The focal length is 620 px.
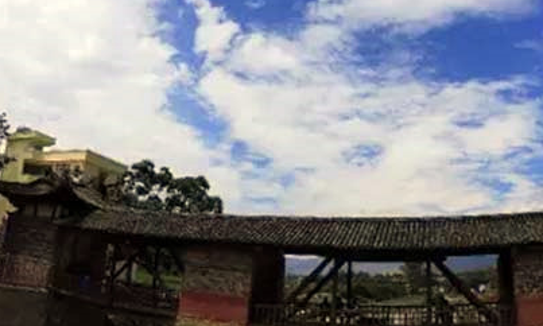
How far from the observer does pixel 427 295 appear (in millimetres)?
16357

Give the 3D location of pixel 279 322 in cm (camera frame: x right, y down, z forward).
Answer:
(27, 414, 1645)

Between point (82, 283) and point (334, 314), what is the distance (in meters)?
7.97

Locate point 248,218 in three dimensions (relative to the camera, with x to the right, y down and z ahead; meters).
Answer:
(-0.58, 1.56, 17.71)

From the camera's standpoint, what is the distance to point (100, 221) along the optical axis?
1876 centimetres

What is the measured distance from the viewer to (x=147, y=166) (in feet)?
148

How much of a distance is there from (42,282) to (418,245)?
1097 cm

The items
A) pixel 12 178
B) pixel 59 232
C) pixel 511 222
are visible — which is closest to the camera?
pixel 511 222

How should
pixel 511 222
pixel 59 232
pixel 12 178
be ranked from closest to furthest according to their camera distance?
pixel 511 222, pixel 59 232, pixel 12 178

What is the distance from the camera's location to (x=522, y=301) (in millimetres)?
15239

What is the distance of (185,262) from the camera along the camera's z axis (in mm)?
17255

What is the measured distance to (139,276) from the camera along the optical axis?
36.2 metres

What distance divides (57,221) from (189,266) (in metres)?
4.76

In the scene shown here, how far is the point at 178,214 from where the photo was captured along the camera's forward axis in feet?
60.8

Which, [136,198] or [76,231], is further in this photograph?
[136,198]

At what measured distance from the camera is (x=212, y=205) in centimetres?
4681

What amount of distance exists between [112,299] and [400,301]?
31.4 m

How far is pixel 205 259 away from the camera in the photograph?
17.1 m

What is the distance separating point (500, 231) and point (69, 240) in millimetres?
12860

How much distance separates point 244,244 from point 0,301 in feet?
22.6

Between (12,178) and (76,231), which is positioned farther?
(12,178)

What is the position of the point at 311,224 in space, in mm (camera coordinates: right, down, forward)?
(1182, 1706, 17441)

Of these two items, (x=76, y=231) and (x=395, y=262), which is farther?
(x=76, y=231)
